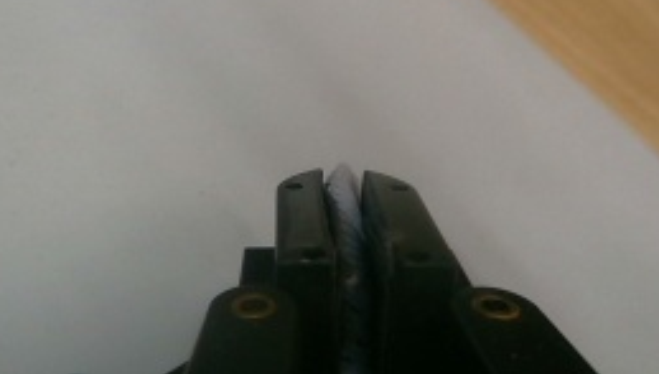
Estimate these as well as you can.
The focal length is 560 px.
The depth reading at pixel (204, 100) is 6.4 inches.
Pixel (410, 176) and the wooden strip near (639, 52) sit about 4.8 inches from each other.
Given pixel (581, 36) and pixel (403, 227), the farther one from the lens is pixel (581, 36).
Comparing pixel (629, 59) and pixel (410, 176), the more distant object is pixel (629, 59).
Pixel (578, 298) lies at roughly 6.2 inches from the camera.
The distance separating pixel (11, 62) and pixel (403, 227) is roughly 5.2 inches.
